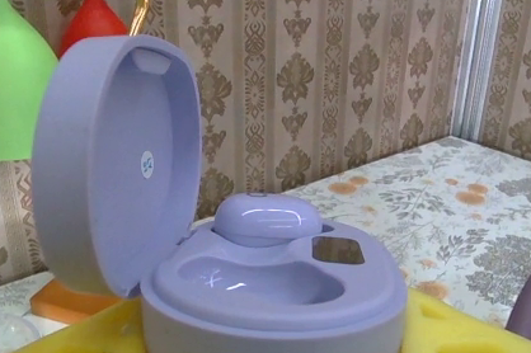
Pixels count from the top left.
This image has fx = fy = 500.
Input: Which sits closer to the frame's left border: the seated earbud near (253, 220) or the round lid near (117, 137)?
Output: The round lid.
Input: In the camera's image, would moving the seated earbud near (253, 220) straight to the right head it toward the round lid?
Output: No.
Input: If the items were numbered upward starting from the bottom of the picture, which of the round lid or the seated earbud near (253, 220) gets the larger number?
Output: The round lid.
Input: If the screen darkens row by row starting at the top, which of the round lid or the seated earbud near (253, 220) goes dark first?
Output: The round lid.
